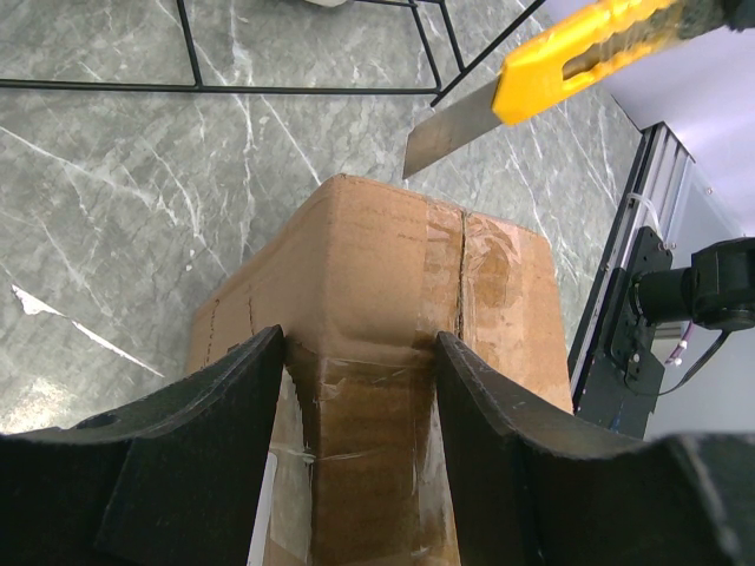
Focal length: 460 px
1. Which side of the frame, right or left, is free of the yellow utility knife at (609,34)?
left
2. Would the yellow utility knife at (609,34) be in the half of this photo touching the neighbouring image if the neighbour went on the left?
no
